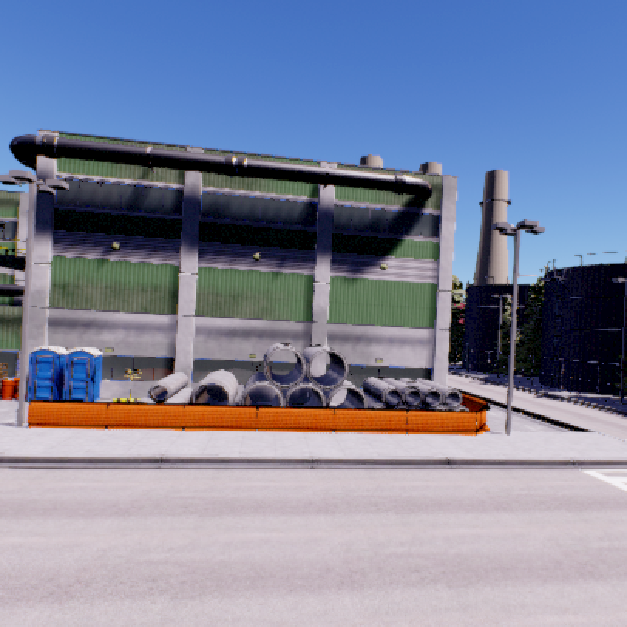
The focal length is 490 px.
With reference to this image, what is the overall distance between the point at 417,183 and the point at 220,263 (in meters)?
13.0

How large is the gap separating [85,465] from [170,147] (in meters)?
20.5

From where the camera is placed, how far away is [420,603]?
8.43 m

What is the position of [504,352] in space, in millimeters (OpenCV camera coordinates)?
(24809, 5104, 61950)

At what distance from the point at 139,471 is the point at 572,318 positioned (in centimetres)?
4415

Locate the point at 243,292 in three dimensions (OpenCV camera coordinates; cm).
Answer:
(-415, -124, 3058)

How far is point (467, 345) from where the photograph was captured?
70153 millimetres

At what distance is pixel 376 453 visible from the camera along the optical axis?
18.1m

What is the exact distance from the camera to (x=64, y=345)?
2955 cm

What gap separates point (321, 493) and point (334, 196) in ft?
69.1

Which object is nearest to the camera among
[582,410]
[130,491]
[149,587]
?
[149,587]

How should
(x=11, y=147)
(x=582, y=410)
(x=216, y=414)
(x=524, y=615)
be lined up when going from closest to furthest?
(x=524, y=615) < (x=216, y=414) < (x=11, y=147) < (x=582, y=410)

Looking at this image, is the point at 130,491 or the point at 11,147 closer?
the point at 130,491

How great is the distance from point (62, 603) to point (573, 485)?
14.7 meters

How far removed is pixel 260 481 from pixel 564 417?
2301 cm

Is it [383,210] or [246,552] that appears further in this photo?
[383,210]

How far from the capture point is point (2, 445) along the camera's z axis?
1755 centimetres

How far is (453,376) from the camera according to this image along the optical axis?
59.5 m

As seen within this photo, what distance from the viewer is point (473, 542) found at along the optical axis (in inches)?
432

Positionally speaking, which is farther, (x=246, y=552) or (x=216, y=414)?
(x=216, y=414)

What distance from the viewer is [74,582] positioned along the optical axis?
9015 millimetres

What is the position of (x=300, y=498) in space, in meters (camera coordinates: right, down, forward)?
(-0.32, 5.19, 13.77)

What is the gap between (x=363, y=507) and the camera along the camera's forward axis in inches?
517
